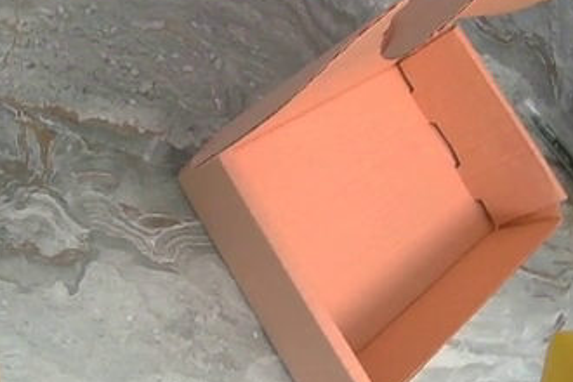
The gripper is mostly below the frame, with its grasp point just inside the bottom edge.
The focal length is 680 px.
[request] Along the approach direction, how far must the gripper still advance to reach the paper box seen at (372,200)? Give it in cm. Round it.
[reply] Projected onto the approach axis, the distance from the fingertips to the paper box comes to 20 cm.
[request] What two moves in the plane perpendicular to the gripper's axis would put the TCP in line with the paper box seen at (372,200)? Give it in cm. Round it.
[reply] The alignment correction needed for the paper box seen at (372,200) in the gripper's frame is 5 cm to the right and 10 cm down.
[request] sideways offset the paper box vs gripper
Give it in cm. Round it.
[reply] The horizontal offset in the image from the tool tip to the paper box is 5 cm to the right.
